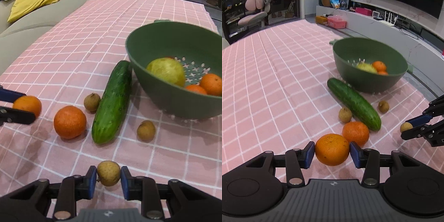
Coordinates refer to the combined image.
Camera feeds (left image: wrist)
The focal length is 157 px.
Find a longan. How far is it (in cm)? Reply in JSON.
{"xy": [108, 172], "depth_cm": 13.1}
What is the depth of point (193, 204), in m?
0.061
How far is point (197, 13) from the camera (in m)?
0.430
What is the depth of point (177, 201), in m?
0.068
